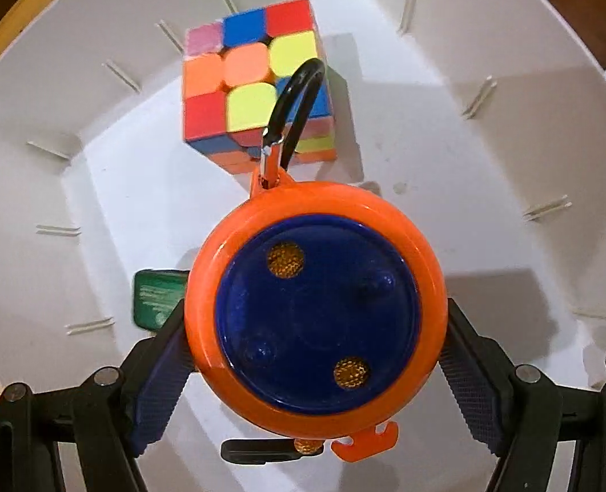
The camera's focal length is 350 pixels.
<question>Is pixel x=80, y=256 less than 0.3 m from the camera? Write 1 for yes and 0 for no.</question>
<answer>1</answer>
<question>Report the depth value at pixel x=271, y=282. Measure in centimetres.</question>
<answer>That's 9.0 cm.</answer>
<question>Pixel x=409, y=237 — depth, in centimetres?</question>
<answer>The depth is 9.0 cm.</answer>
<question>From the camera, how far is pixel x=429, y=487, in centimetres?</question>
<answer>About 14.9 cm from the camera.</answer>
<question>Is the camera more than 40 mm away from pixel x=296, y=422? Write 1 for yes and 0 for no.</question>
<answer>1</answer>
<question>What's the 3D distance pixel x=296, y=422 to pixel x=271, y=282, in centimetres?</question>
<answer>4.0 cm</answer>
